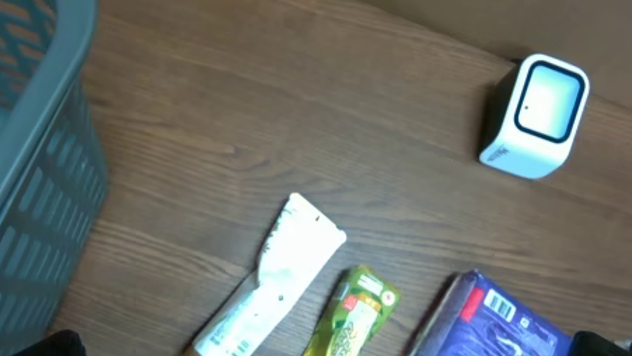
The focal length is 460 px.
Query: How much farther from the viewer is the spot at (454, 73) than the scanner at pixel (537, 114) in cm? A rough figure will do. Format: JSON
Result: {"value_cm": 8}
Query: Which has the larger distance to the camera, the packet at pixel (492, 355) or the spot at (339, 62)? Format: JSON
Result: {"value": "spot at (339, 62)"}
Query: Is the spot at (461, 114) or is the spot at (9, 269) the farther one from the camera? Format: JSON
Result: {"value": "spot at (461, 114)"}
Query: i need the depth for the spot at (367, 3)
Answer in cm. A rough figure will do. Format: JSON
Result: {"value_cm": 61}
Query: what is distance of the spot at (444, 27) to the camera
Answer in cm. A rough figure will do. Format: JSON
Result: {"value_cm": 61}
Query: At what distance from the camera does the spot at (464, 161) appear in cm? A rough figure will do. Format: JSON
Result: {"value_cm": 56}
